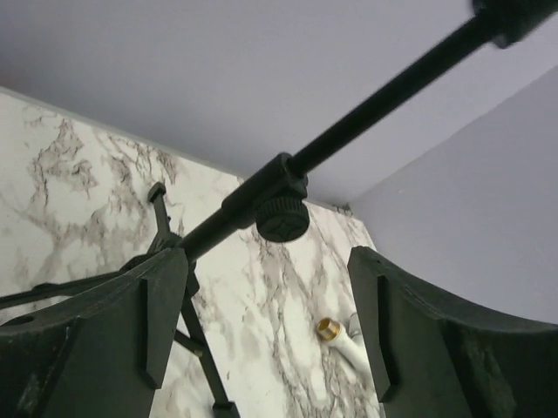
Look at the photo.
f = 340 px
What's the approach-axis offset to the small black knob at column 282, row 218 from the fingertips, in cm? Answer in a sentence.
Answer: Counting only the direction the gripper points, the small black knob at column 282, row 218 is ahead of the jaw tips by 0.8 centimeters.
